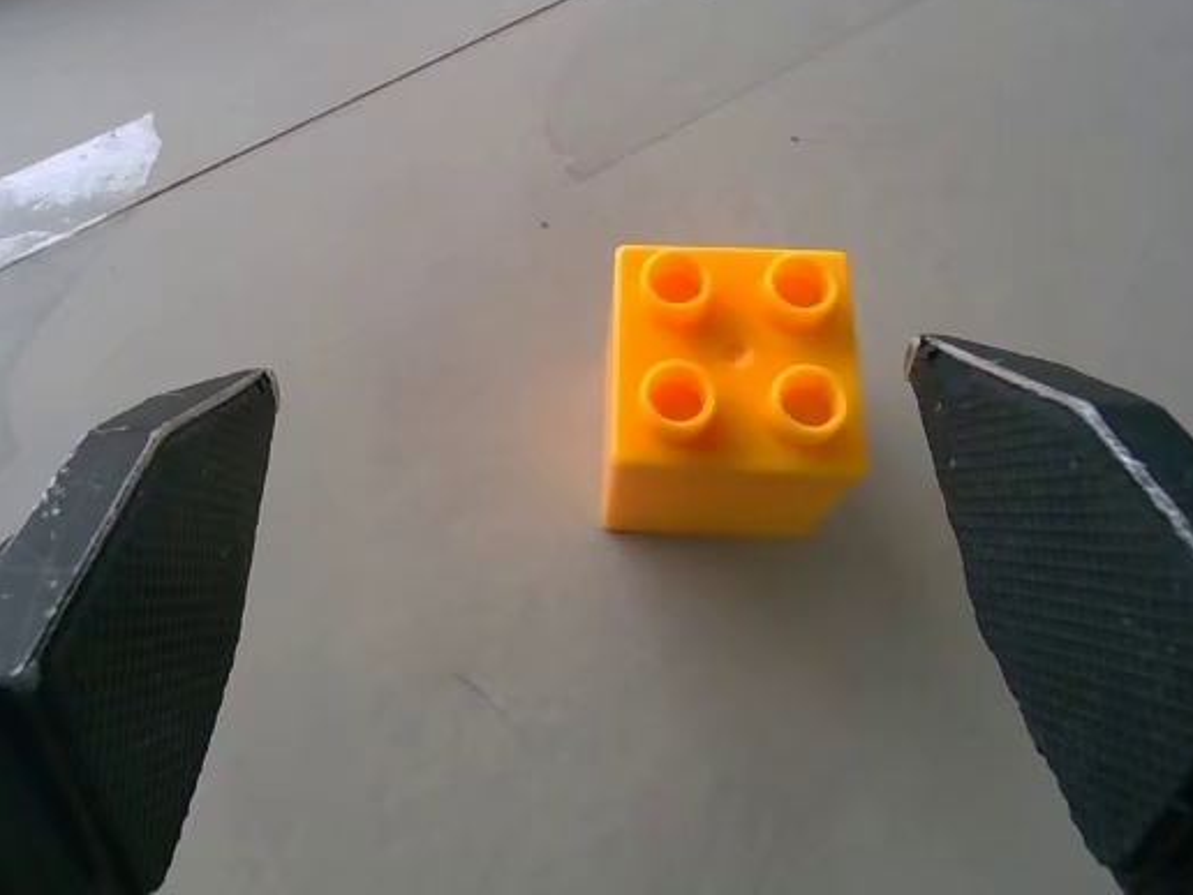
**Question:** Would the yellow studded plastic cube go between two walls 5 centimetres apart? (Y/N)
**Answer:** Y

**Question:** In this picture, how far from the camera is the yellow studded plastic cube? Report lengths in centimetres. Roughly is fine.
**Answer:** around 11 centimetres

